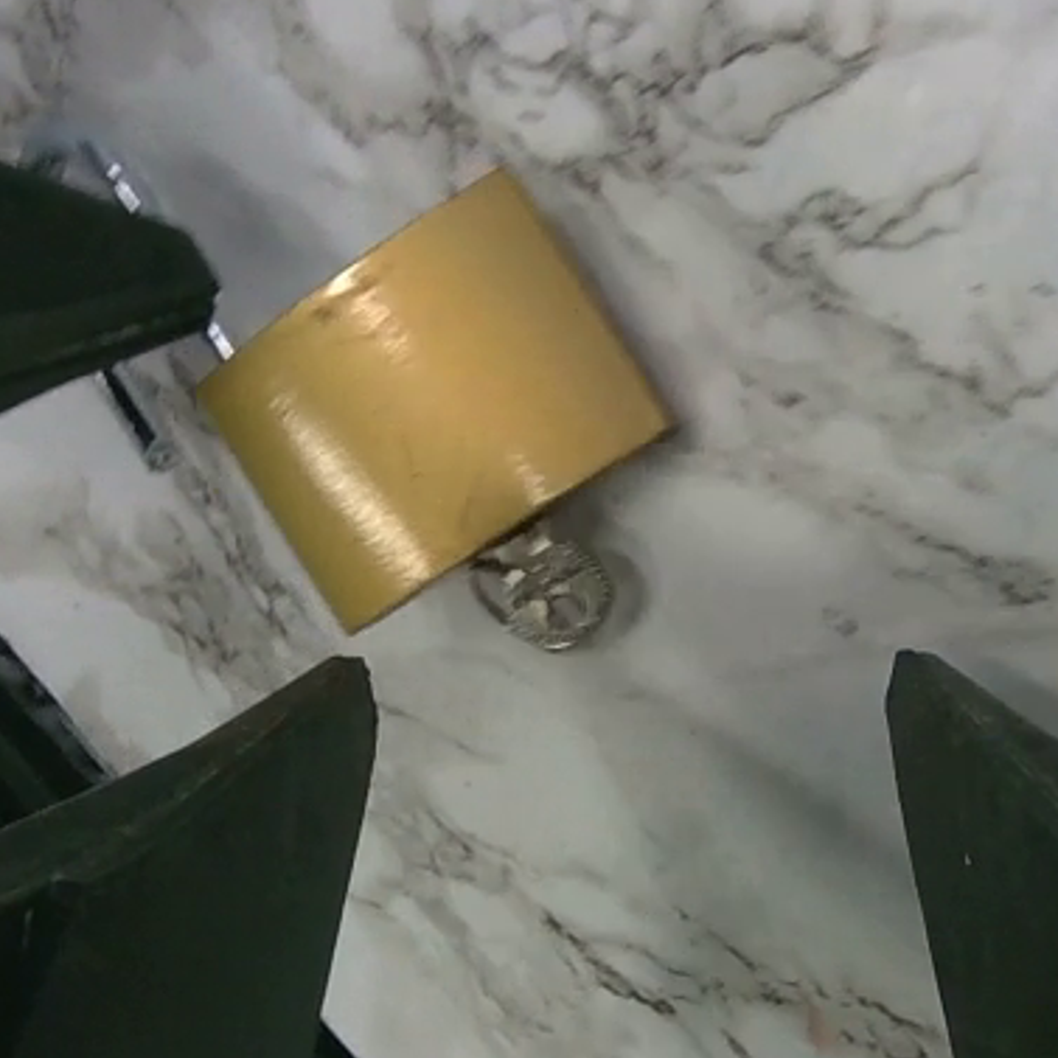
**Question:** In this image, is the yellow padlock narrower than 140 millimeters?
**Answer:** yep

